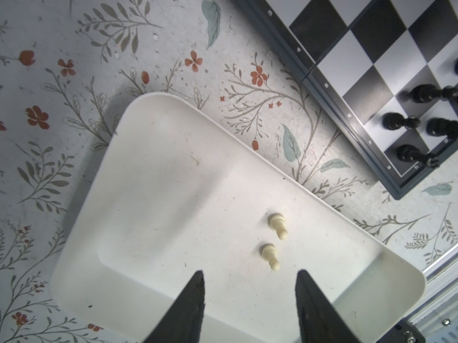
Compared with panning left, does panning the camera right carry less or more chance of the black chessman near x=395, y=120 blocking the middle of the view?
More
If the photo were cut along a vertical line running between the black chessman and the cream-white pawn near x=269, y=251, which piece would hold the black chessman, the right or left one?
Right
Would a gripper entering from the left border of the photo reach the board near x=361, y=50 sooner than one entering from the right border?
No
